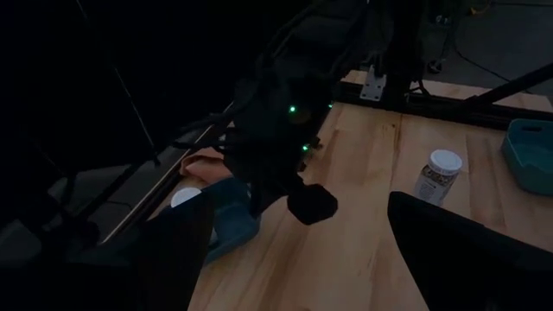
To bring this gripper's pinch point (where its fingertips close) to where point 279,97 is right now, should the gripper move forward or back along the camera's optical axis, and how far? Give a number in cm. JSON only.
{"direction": "forward", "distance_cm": 14.1}

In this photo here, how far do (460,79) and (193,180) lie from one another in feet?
8.260

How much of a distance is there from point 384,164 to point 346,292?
27.7cm

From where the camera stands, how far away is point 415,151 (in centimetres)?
59.2

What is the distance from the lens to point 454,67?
95.91 inches

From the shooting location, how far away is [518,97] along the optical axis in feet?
2.309

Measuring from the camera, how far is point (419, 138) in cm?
62.1

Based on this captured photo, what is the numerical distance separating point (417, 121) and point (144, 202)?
621 mm

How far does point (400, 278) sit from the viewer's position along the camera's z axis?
1.323 feet

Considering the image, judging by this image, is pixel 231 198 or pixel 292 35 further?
pixel 231 198

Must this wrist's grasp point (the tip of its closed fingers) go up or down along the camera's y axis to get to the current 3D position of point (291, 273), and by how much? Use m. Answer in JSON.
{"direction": "down", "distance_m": 0.153}

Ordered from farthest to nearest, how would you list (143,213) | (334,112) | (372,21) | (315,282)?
1. (334,112)
2. (143,213)
3. (315,282)
4. (372,21)

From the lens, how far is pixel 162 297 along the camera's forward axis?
68 mm

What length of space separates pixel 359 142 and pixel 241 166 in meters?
0.383

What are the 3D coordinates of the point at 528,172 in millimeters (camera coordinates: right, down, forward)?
(435, 25, 481)

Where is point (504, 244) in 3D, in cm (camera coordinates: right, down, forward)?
(5.4, 2.1, 6.6)

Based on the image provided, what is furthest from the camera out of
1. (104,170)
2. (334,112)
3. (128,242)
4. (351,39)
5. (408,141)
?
(104,170)

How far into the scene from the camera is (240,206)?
1.669 feet

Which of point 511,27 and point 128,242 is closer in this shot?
point 128,242

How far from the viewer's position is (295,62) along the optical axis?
0.279m

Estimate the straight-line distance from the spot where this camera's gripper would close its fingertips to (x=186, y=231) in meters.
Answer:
0.047

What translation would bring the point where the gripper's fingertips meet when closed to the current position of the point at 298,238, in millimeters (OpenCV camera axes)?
(23, 113, 349)

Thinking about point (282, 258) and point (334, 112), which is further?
point (334, 112)

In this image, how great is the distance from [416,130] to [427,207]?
622 millimetres

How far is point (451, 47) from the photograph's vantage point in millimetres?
2722

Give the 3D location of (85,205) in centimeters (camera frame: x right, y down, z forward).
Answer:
(-113.2, 27.7, 163.1)

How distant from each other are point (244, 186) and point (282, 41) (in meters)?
0.277
